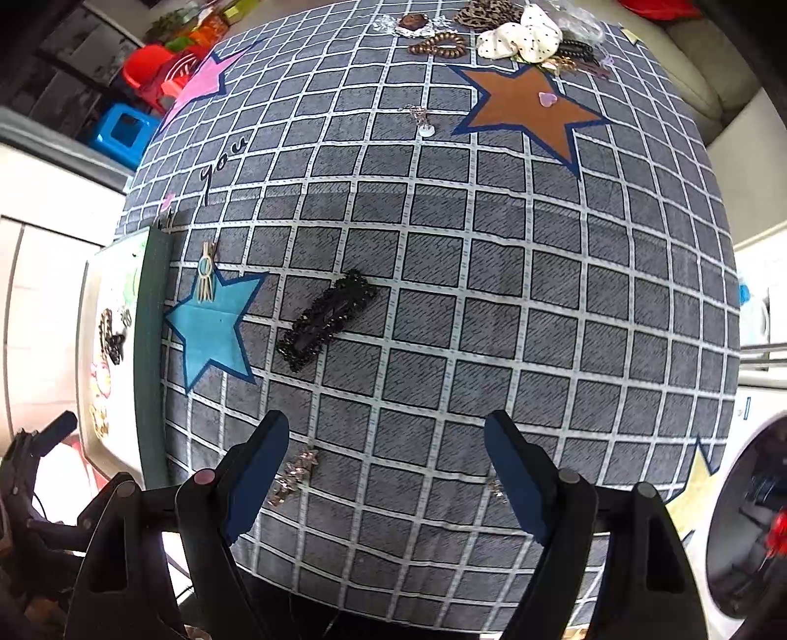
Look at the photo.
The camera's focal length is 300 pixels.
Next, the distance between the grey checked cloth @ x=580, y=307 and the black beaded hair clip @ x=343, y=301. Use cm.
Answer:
approx. 15.9 cm
